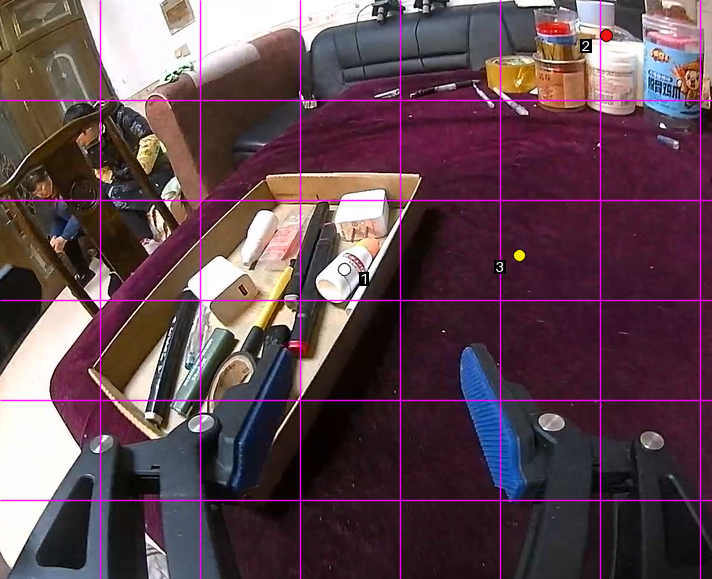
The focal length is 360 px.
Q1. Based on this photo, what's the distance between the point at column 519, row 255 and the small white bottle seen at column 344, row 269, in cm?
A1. about 14.4 cm

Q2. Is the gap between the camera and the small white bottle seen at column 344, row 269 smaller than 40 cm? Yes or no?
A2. yes

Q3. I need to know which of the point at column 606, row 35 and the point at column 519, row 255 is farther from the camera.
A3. the point at column 606, row 35

